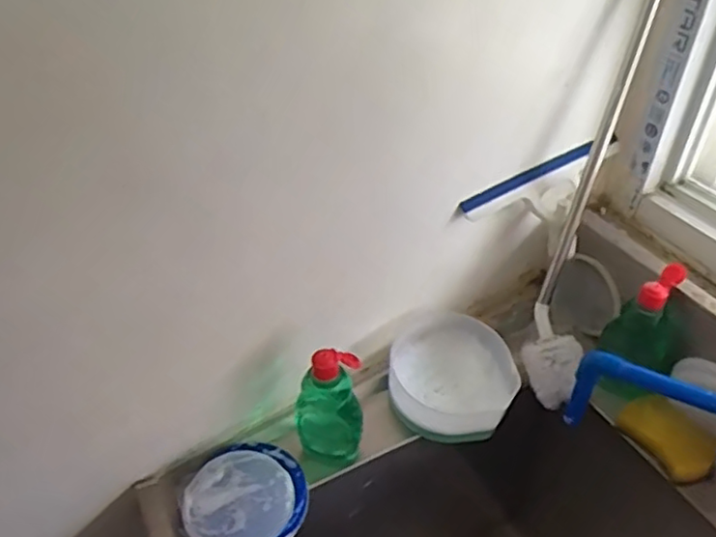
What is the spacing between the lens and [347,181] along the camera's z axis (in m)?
0.640

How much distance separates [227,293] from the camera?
1.964 ft

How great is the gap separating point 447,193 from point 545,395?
0.265m

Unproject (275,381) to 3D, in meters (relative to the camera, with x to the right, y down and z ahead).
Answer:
(-0.090, 0.124, 0.694)

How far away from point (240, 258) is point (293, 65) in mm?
183

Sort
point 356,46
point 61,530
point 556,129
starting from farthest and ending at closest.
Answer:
1. point 556,129
2. point 61,530
3. point 356,46

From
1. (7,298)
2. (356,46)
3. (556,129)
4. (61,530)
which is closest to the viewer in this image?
(7,298)

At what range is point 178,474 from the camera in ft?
2.231

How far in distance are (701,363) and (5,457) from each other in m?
0.696

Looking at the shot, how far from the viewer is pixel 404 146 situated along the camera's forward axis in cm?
65.8

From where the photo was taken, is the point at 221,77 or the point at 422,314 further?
the point at 422,314

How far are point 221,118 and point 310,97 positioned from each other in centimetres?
10.0

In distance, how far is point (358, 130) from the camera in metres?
0.618

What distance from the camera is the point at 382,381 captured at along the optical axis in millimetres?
773

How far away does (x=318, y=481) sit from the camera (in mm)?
676

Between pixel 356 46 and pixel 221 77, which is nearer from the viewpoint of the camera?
pixel 221 77

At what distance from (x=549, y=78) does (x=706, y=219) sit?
0.270m

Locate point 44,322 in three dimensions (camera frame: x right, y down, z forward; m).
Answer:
(-0.240, 0.041, 0.487)

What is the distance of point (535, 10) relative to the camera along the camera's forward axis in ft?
2.066

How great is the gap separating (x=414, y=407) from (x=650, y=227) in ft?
1.264

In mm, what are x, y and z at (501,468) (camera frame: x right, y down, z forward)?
(211, 294, 934)

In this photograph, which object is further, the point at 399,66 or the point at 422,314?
the point at 422,314

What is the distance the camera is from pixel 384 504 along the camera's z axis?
0.894 m
